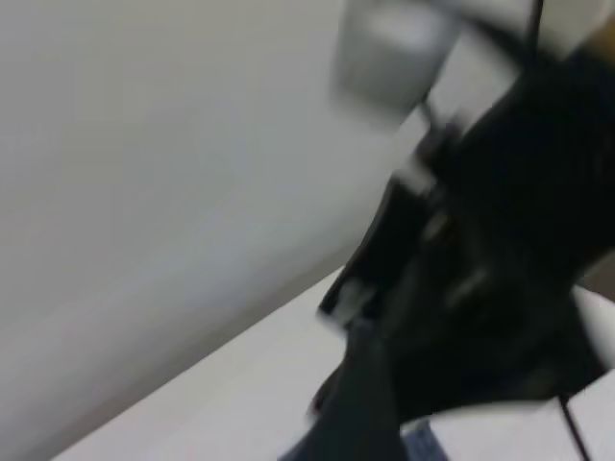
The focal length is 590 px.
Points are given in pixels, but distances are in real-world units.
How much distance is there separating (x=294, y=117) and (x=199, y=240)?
18.4 centimetres

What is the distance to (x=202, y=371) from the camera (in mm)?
710

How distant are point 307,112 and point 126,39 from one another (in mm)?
266

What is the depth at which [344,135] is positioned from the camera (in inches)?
31.33

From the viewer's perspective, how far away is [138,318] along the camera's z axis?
0.672 metres

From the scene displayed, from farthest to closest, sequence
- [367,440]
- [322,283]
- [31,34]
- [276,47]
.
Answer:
1. [322,283]
2. [276,47]
3. [31,34]
4. [367,440]

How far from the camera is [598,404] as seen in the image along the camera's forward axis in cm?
67.9

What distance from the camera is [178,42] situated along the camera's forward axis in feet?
1.752

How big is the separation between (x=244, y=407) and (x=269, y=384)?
42 mm

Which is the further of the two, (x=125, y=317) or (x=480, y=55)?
(x=480, y=55)

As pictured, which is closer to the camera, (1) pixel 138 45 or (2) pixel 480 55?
(1) pixel 138 45

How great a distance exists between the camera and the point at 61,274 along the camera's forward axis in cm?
56.4

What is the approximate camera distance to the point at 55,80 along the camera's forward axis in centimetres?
46.7

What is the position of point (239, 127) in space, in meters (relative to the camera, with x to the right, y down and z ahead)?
(-0.081, -0.121, 0.643)

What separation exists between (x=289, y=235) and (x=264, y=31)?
299mm

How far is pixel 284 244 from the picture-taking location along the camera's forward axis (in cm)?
81.7

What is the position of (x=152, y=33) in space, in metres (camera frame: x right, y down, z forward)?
(-0.139, -0.176, 0.511)

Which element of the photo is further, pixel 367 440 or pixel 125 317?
pixel 125 317

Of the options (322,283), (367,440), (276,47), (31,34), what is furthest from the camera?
(322,283)

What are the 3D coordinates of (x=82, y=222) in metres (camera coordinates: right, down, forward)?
(-0.216, -0.014, 0.552)

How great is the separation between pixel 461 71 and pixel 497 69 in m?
0.123

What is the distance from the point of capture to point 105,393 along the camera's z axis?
69.2 cm

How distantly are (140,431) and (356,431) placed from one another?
62.1 cm
